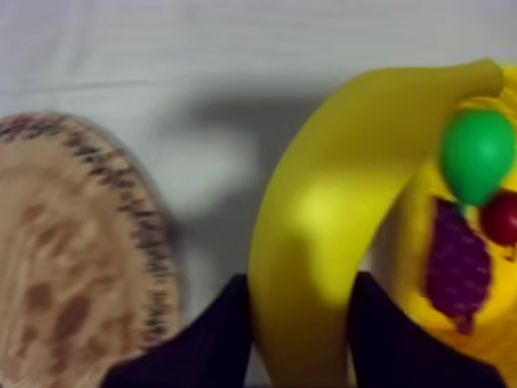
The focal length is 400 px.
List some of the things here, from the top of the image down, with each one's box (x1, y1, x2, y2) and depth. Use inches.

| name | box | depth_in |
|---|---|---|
| green toy fruit | [440, 110, 517, 206] | 10.7 |
| purple grape bunch | [425, 198, 491, 335] | 11.1 |

